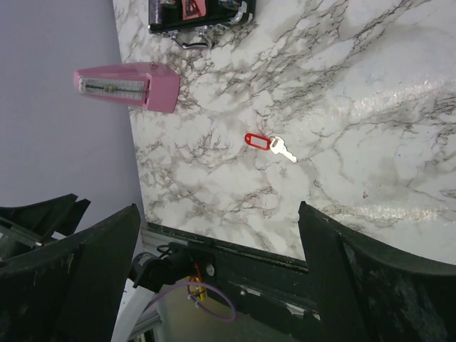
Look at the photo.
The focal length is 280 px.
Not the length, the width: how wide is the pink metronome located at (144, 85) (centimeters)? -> 8.4 cm
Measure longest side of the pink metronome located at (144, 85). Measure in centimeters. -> 20.7 cm
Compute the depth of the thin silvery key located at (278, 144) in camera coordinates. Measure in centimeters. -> 44.5 cm
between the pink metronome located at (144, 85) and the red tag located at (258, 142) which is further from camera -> The pink metronome
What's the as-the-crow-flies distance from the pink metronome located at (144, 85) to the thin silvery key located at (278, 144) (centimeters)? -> 33.1 cm
